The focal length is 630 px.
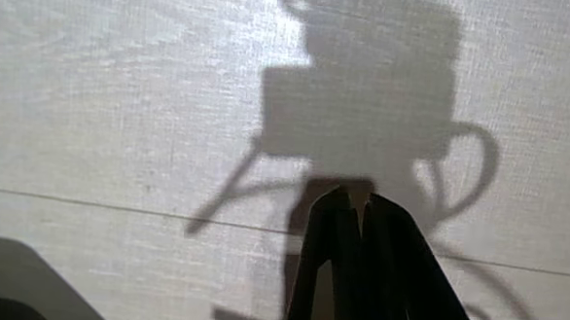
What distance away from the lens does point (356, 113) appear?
0.428m

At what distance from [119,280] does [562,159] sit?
1.084 ft

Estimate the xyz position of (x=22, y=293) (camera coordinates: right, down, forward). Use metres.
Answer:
(-0.200, 0.102, 0.477)

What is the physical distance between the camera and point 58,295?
475mm

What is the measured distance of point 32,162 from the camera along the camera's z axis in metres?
0.453

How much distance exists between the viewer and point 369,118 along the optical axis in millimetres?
428

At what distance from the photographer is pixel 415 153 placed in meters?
0.431

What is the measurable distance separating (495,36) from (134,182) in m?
0.264

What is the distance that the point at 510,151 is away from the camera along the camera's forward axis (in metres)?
0.426

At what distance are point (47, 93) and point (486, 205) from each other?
1.027ft

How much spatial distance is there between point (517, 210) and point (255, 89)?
20.1cm

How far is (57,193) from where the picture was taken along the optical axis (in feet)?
1.500

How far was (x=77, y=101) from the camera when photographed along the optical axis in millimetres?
441

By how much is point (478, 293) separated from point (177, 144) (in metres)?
0.242

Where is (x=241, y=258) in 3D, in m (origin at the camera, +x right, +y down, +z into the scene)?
(-0.032, 0.073, 0.458)

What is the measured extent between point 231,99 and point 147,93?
0.057 meters

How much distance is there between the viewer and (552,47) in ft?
1.343

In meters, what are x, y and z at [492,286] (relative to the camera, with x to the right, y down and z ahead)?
(0.152, 0.093, 0.447)
